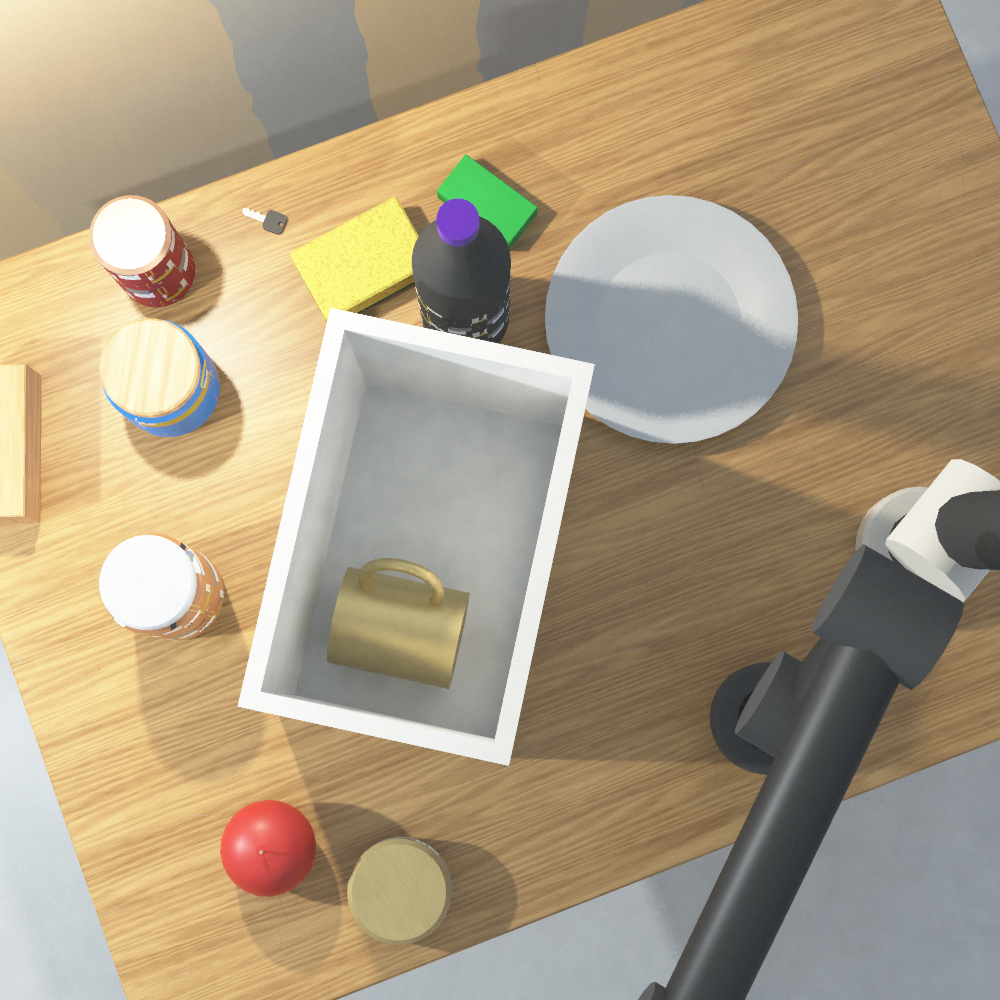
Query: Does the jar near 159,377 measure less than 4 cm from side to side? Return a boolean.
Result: false
